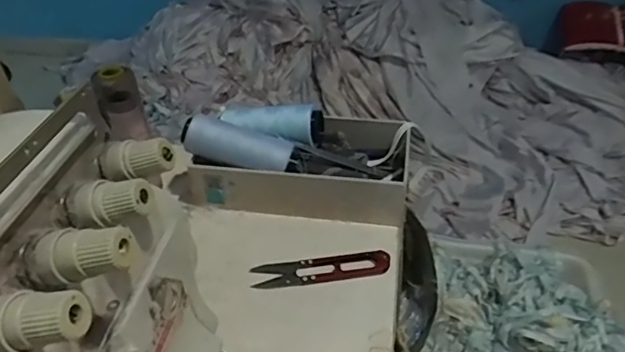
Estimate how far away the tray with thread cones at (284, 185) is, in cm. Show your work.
Edges: (171, 179), (406, 196)
Real span ≈ 24.2 cm
Apparent span = sqrt((406 - 171)^2 + (196 - 179)^2) = 236 px
Focal length ≈ 550 px
Depth = focal length * real span / apparent span = 550 * 24.2 / 236 = 56.4 cm
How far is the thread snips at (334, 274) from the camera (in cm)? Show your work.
Edges: (250, 272), (389, 254)
Real span ≈ 12.1 cm
Apparent span = sqrt((389 - 250)^2 + (272 - 254)^2) = 140 px
Depth = focal length * real span / apparent span = 550 * 12.1 / 140 = 47.5 cm
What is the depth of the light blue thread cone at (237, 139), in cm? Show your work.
Edges: (182, 129), (288, 162)
Real span ≈ 10.5 cm
Apparent span = sqrt((288 - 182)^2 + (162 - 129)^2) = 111 px
Depth = focal length * real span / apparent span = 550 * 10.5 / 111 = 52.0 cm
